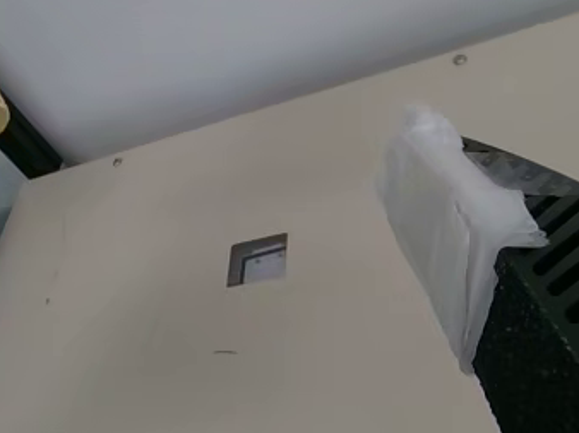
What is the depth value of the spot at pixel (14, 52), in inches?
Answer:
Maybe 32.3 inches.
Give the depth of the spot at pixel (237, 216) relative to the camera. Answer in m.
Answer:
The camera is 0.715 meters from the spot at pixel (237, 216).
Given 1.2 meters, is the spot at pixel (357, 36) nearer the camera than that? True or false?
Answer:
true
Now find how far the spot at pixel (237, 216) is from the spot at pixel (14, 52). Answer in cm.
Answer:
Around 37.7 centimeters, point to point.
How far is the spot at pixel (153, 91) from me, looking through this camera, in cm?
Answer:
Somewhere near 86.0 centimeters.
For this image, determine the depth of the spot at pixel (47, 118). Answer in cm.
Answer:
It's about 90.6 centimeters away.
